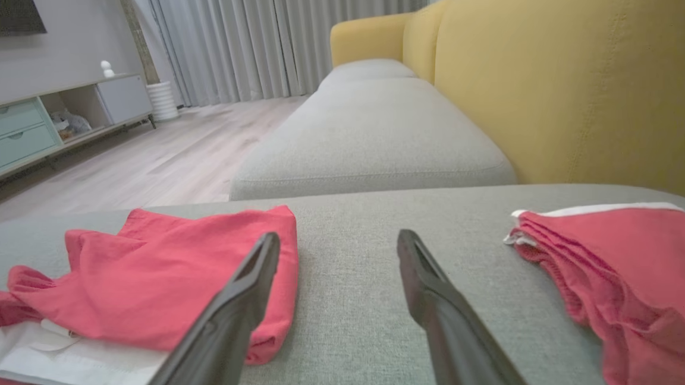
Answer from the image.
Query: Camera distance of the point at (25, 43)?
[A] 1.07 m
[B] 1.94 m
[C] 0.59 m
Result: B
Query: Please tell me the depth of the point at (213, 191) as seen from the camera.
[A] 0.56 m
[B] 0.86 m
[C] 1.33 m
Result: C
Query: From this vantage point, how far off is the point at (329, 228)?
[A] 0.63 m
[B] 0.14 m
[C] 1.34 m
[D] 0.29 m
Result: D
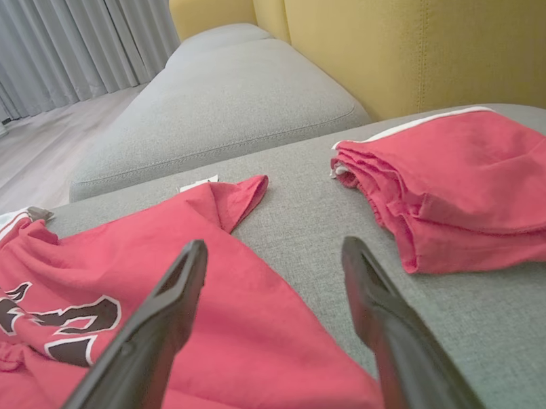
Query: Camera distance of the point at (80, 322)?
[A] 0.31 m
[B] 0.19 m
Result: B
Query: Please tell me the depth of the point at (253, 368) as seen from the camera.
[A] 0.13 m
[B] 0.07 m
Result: A
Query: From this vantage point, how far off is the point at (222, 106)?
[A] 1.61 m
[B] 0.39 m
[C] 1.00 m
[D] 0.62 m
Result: D
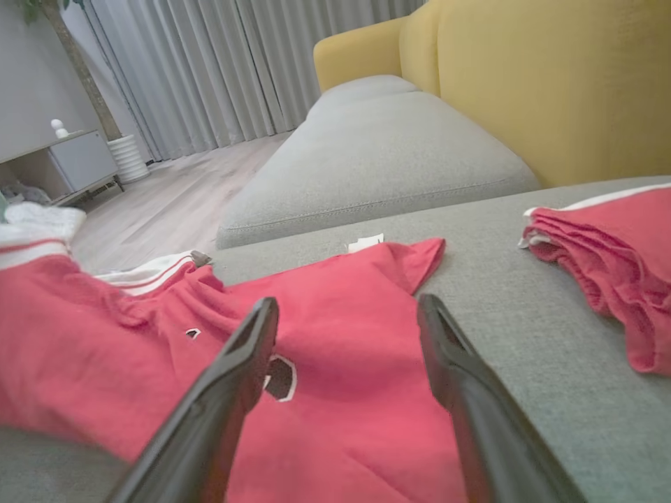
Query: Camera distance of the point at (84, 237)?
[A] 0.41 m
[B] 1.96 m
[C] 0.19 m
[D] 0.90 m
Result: B
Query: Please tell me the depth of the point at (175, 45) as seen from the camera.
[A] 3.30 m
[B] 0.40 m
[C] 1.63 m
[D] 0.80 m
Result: A
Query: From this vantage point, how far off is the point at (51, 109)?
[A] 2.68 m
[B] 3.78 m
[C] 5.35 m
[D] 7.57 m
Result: A
